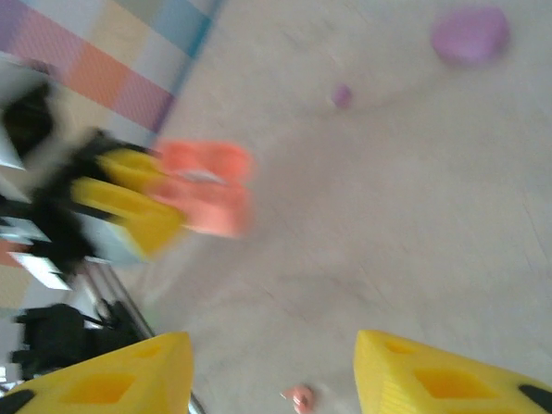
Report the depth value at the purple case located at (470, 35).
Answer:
around 0.300 m
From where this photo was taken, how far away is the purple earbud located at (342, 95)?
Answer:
around 0.392 m
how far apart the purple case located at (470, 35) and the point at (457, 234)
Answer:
around 0.163 m
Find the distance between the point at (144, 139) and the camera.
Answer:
around 0.751 m
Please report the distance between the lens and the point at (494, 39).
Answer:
around 0.292 m
